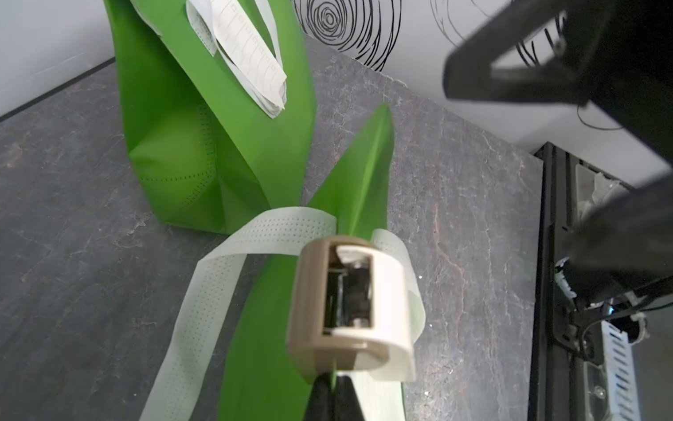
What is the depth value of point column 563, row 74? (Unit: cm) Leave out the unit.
12.9
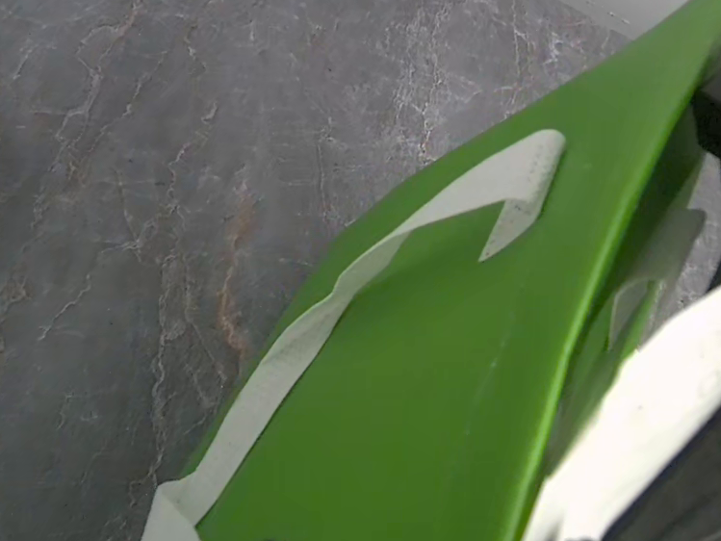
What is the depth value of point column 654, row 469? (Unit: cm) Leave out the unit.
11.5
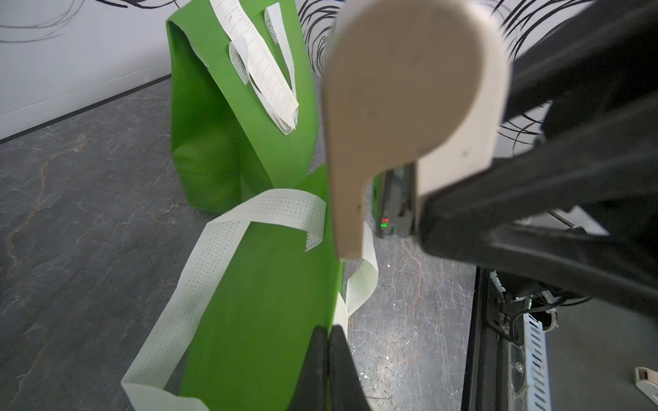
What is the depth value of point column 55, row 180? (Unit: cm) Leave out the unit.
30.8
